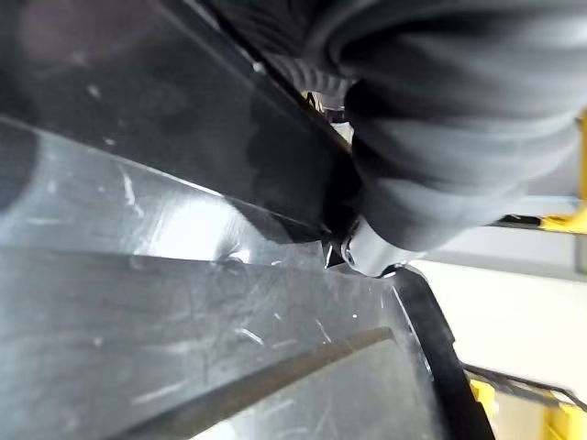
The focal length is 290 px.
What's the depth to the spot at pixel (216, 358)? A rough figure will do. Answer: 5 inches
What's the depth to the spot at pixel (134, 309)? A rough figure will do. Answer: 5 inches
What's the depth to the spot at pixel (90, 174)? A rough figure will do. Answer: 5 inches
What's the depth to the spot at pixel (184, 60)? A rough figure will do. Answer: 3 inches
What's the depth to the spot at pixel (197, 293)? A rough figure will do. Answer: 6 inches
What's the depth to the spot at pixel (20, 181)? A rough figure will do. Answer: 4 inches
